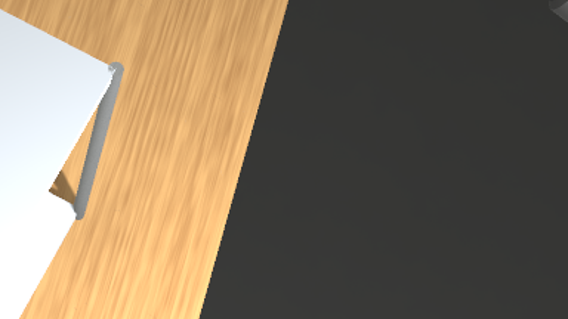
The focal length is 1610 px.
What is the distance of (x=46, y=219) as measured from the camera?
1.021 meters

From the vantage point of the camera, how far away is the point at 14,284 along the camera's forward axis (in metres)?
1.001

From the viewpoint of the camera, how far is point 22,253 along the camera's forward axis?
101.0 centimetres

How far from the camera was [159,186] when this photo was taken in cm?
105.6

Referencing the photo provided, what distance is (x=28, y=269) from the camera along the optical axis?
1.007 metres

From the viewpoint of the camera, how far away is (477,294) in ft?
6.443
